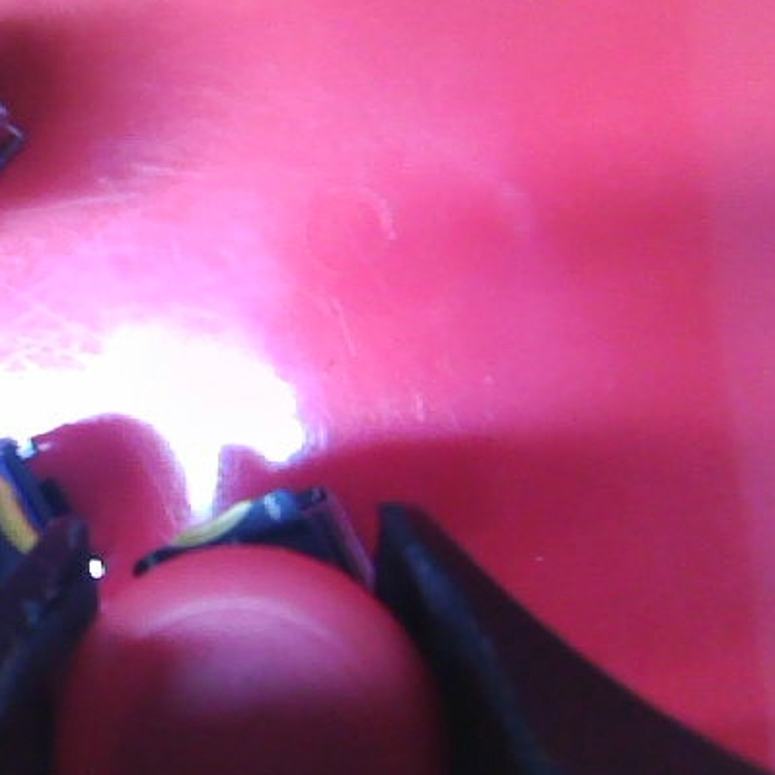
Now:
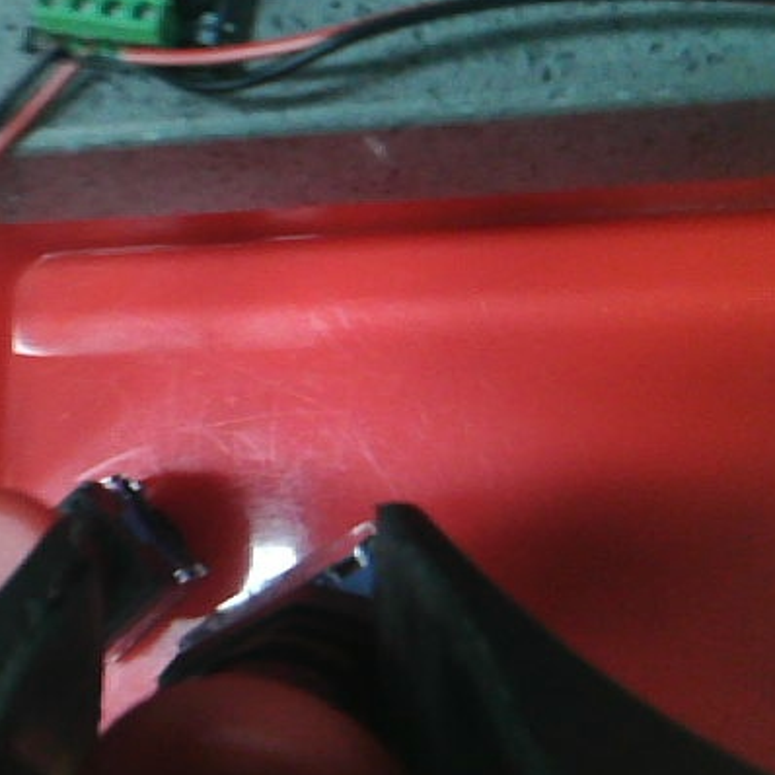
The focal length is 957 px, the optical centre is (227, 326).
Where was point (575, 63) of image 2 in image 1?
out of view
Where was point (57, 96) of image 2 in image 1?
out of view
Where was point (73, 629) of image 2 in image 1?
on the gripper
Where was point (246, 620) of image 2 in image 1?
moved
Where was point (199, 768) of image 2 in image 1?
moved
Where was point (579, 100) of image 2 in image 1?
out of view
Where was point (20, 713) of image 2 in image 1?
on the gripper
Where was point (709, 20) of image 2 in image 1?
out of view
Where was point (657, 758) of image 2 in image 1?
on the gripper
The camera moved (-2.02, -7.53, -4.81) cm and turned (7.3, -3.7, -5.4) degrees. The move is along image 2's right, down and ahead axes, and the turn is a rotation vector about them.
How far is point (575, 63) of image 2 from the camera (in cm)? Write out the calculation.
Match in image 1: out of view, so can't triangulate
Depth by eye ≈ 14.7 cm
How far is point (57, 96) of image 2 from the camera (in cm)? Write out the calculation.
Match in image 1: out of view, so can't triangulate
Depth by eye ≈ 16.0 cm
